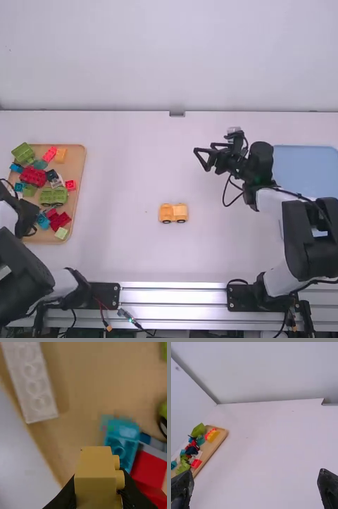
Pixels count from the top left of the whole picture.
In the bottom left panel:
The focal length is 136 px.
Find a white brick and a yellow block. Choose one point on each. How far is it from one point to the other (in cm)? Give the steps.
White brick: pixel (31, 380), depth ≈ 13.3 cm
Yellow block: pixel (94, 470), depth ≈ 6.3 cm
Gap across the image ≈ 9.3 cm
Depth gap = 13.3 - 6.3 = 7.0 cm
Straight-line distance = √(gap across the image² + depth gap²) = √(9.3² + 7.0²) = 11.6 cm
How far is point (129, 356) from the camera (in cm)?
14.3
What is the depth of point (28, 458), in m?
0.157
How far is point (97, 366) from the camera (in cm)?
14.4
